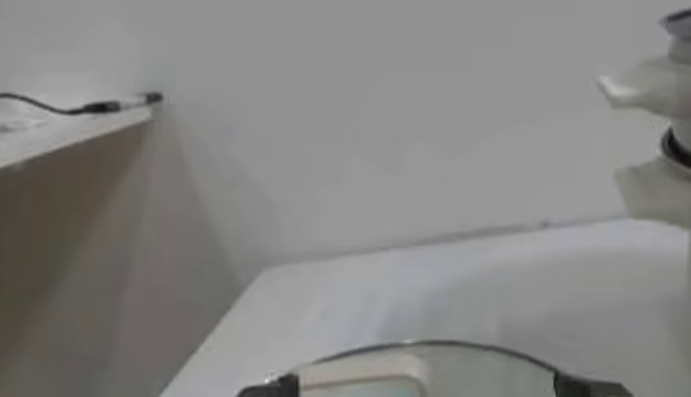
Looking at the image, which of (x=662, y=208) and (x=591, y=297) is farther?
(x=591, y=297)

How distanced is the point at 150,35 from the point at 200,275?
0.937 feet

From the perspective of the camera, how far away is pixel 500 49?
0.66 m

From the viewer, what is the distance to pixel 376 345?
0.51m

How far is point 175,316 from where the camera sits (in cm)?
82.3

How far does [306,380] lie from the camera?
13.64 inches

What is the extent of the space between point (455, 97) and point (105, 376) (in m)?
0.59

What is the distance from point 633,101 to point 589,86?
361mm

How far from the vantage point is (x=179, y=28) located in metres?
0.72

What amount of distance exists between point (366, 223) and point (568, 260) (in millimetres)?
238

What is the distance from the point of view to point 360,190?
2.393ft

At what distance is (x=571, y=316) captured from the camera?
49.1 cm

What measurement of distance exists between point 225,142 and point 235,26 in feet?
0.42

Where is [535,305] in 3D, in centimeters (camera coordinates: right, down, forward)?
(16.1, 9.0, 52.3)

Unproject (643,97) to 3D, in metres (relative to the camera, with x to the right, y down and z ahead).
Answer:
(0.149, -0.050, 0.310)

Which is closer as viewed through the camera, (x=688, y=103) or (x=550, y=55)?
(x=688, y=103)

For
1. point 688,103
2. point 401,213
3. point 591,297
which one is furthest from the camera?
point 401,213

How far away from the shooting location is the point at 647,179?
13.75 inches

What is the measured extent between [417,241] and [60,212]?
0.44m

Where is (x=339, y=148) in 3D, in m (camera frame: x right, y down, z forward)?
(-0.005, -0.055, 0.721)

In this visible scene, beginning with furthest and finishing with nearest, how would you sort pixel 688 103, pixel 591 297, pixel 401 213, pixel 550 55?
pixel 401 213 > pixel 550 55 > pixel 591 297 > pixel 688 103

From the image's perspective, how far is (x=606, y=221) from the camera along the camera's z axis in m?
0.67

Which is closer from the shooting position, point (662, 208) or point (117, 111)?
point (662, 208)
